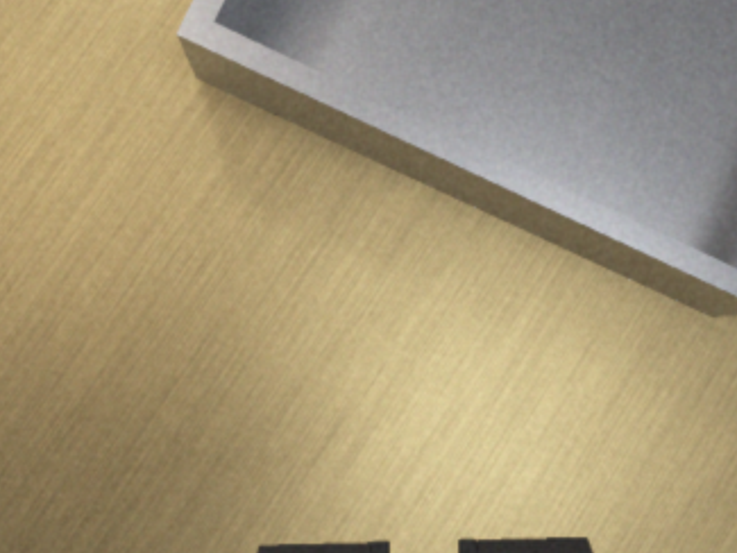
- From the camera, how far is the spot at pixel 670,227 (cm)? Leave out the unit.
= 27.9
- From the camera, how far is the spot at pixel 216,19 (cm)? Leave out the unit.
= 24.0
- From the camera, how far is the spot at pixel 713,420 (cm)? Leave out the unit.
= 27.9
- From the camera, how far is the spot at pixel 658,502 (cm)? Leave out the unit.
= 27.6
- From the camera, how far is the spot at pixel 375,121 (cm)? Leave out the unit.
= 23.9
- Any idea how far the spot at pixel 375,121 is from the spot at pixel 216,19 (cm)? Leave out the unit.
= 4.9
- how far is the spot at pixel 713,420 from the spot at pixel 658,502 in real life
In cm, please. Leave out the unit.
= 3.1
